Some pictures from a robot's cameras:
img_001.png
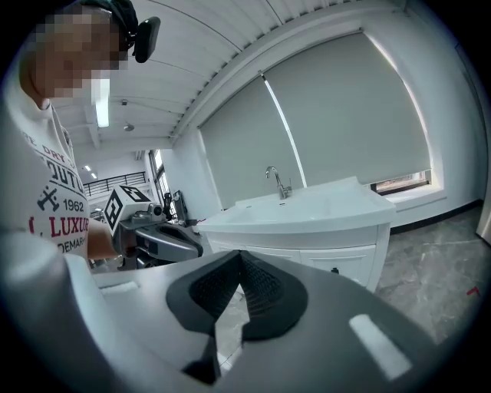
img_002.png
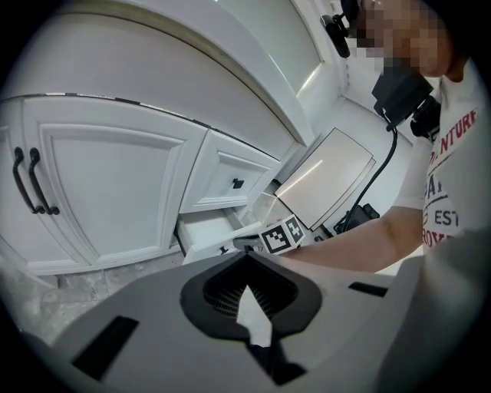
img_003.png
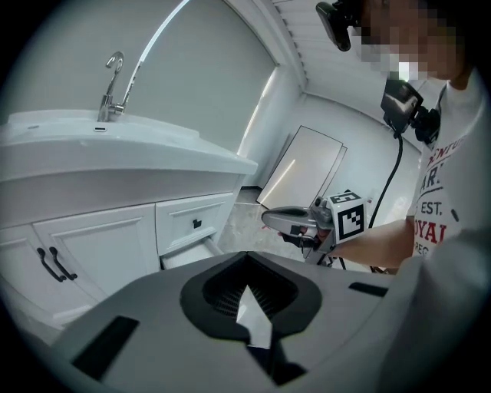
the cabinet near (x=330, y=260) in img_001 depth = 0.36 meters
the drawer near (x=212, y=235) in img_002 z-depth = 0.45 meters
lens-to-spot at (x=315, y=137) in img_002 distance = 2.29 meters
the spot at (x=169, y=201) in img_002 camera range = 0.24 meters
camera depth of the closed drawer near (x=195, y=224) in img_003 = 0.38 meters
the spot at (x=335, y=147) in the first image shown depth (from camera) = 1.14 meters
